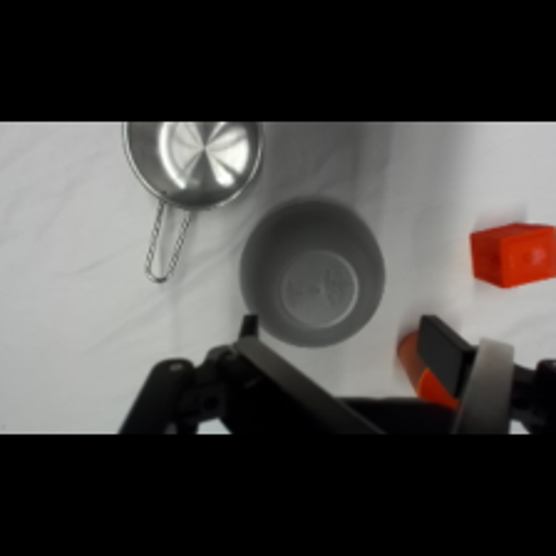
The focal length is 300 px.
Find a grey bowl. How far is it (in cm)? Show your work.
Pixel: (313, 274)
Edges: (312, 202), (312, 346)
Apparent size = 346 - 202 = 144 px
Real size ≈ 16.6 cm
Depth = focal length × real size / apparent size = 300 × 16.6 / 144 = 34.6 cm
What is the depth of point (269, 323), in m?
0.346
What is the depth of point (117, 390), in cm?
40.5
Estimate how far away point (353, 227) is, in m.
0.334
